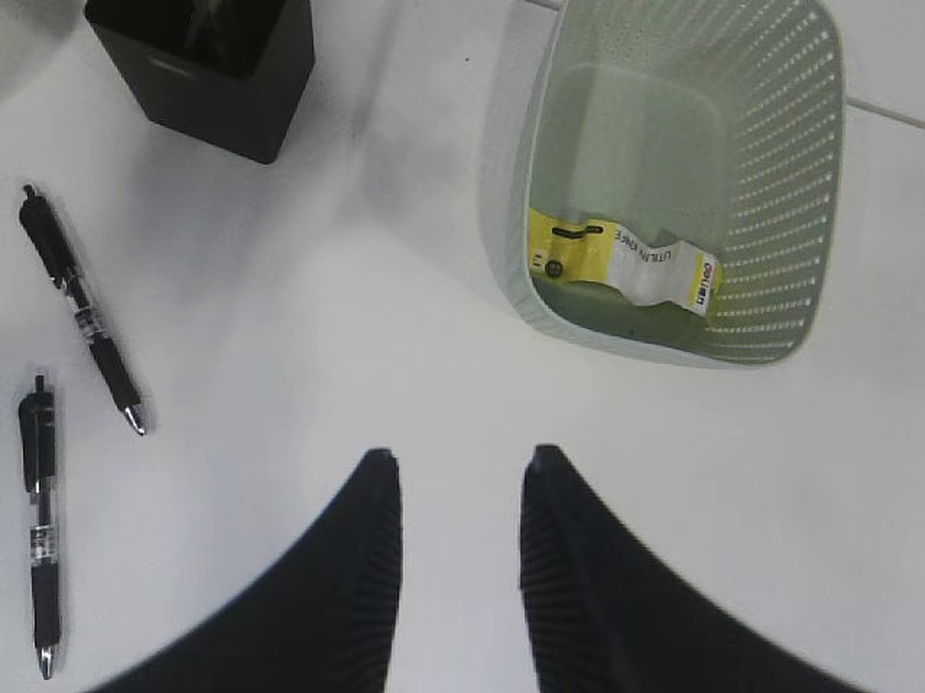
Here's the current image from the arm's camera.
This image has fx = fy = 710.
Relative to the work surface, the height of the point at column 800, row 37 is 0.071 m.
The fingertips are 0.278 m off the work surface.
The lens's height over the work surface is 0.400 m.
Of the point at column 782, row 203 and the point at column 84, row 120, the point at column 782, row 203 is higher.
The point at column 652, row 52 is 0.017 m above the work surface.
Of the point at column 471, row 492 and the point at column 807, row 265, the point at column 471, row 492 is lower.
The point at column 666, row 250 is 0.017 m above the work surface.
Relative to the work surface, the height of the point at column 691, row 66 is 0.016 m.
